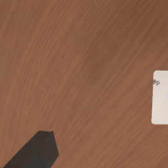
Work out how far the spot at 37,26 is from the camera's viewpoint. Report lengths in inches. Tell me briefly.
6.5 inches, roughly.
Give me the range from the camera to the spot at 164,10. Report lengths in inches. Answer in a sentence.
That's 4.9 inches.
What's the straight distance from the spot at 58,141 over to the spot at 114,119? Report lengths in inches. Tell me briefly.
Approximately 3.0 inches.
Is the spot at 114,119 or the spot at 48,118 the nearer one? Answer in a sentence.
The spot at 114,119 is in front.
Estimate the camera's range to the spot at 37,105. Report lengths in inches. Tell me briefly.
7.5 inches, roughly.
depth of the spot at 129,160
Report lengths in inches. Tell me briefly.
7.0 inches from the camera.
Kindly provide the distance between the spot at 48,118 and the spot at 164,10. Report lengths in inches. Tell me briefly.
Estimated: 6.3 inches.
